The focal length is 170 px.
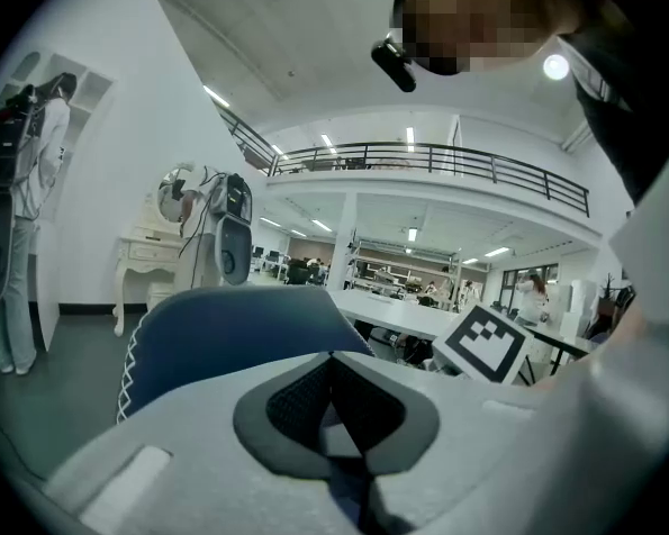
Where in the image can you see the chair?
(218, 333)

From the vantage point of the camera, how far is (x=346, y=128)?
16.942ft

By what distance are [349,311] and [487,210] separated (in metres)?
3.392

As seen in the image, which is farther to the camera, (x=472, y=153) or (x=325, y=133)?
(x=325, y=133)

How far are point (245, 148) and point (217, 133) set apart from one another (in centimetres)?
264.3

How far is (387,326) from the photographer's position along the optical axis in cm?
41.5

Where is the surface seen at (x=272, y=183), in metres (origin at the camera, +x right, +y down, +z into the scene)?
(-1.590, -2.165, 3.976)

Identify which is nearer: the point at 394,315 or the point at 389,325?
the point at 389,325

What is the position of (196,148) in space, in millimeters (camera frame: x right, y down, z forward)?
(-1448, -1253, 1264)

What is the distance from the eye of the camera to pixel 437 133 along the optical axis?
4117 mm

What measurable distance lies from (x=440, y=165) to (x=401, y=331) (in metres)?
3.879

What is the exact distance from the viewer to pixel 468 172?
250.5 cm

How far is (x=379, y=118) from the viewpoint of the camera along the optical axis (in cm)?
439.4

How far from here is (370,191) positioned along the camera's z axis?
9.946 ft

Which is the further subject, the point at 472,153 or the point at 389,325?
the point at 472,153

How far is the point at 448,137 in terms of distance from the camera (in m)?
4.101

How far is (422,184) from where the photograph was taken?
2669 mm

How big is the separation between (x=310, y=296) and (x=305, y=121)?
5.862 metres
